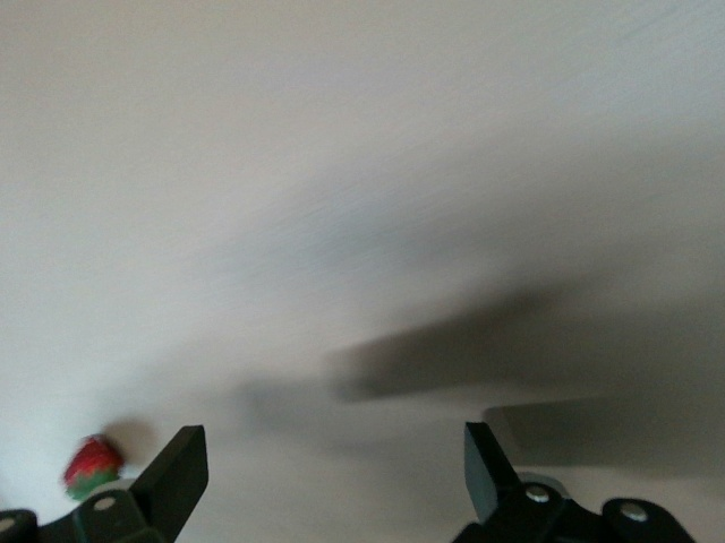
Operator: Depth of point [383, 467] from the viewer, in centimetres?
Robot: Depth: 17.3 centimetres.
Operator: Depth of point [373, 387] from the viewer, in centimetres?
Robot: Depth: 16.4 centimetres.
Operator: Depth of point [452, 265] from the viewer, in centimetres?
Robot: Depth: 13.5 centimetres.
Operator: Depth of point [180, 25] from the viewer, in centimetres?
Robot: Depth: 15.4 centimetres.
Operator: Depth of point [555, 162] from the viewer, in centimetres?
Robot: Depth: 11.4 centimetres.
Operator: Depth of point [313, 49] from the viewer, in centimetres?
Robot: Depth: 13.5 centimetres.
